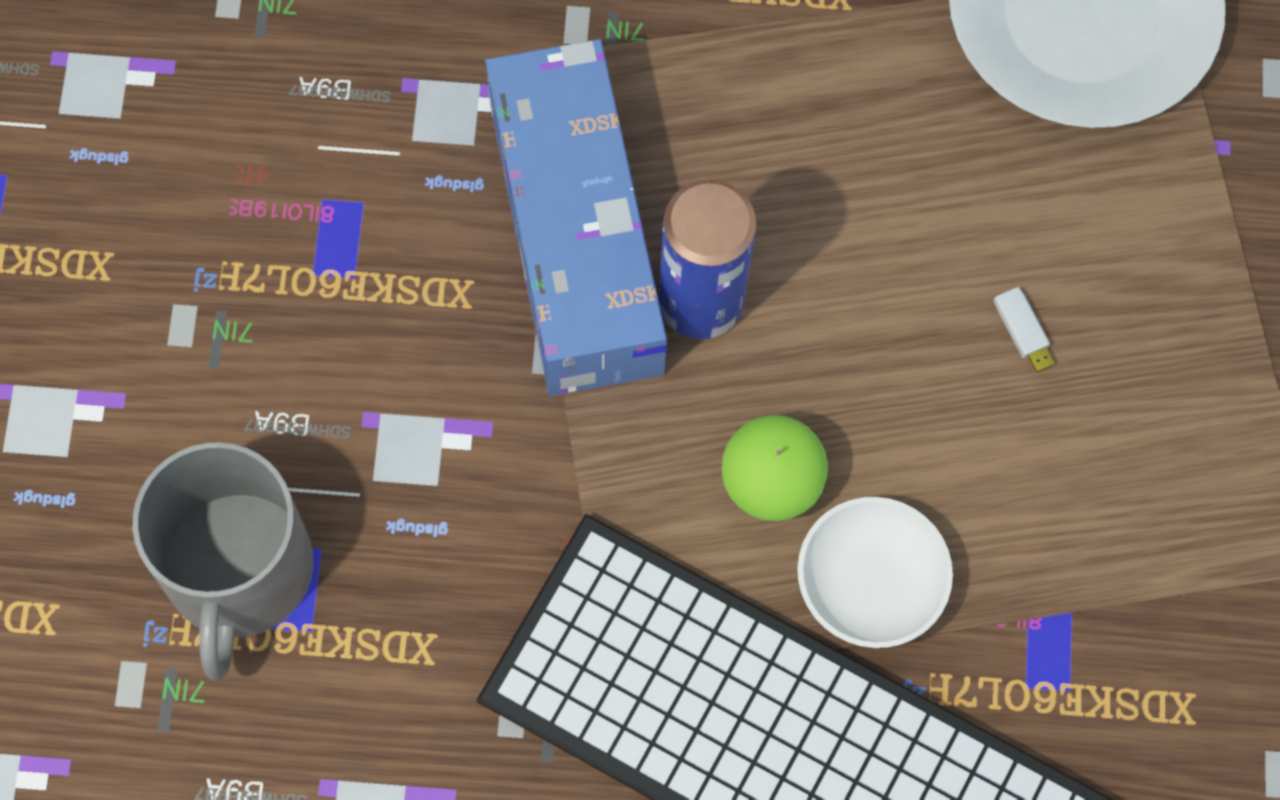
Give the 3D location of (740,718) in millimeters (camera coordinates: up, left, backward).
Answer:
(-187, -59, -1427)

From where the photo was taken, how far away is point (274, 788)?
1.426 m

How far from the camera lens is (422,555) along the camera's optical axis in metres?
1.472

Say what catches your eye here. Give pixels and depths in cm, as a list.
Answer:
- mug [223, 544]: 146.8 cm
- box [576, 218]: 146.7 cm

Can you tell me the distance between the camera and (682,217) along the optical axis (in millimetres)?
1396

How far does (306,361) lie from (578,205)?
198mm

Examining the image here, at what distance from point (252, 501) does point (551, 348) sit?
0.207m

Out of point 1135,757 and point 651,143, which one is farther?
point 651,143

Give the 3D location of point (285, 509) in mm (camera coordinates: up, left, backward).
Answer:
(-66, 214, -1468)

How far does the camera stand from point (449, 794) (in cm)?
142.7

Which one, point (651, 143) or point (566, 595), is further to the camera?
point (651, 143)

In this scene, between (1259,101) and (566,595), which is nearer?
(566,595)

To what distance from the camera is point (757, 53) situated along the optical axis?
1.577 metres

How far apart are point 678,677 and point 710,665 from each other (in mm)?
21

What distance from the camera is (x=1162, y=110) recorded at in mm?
1547

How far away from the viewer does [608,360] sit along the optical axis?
1459 mm

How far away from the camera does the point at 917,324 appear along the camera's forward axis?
1.521 m
